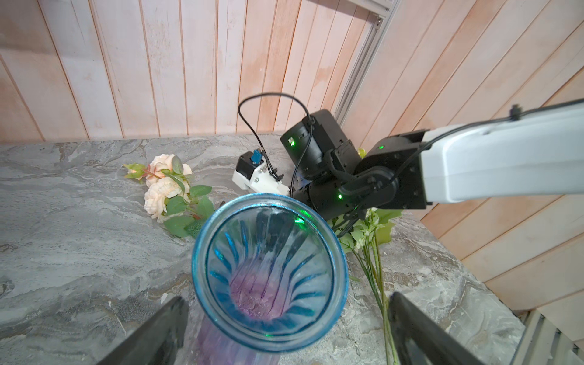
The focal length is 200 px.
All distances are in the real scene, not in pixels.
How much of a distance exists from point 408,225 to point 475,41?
0.443 metres

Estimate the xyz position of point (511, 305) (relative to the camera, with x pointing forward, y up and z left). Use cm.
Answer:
(51.1, -27.4, -56.6)

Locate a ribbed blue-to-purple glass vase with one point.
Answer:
(197,262)

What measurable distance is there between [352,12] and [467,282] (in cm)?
72.8

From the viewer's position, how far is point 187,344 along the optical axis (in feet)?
0.860

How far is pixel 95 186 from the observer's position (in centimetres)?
37.6

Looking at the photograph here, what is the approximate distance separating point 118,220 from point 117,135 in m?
0.264

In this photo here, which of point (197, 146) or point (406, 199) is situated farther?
point (197, 146)

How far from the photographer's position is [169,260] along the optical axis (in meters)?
0.325

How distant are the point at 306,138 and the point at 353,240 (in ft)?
0.734

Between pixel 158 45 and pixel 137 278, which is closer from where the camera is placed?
pixel 137 278

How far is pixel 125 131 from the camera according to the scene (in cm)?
50.2

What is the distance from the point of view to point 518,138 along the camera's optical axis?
0.148 m

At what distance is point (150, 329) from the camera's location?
0.237 feet

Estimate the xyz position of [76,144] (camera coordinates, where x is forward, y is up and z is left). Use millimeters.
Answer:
(428, 85, 440)

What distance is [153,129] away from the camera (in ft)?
1.747

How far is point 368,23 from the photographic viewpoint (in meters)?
0.648

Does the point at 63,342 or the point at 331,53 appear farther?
the point at 331,53
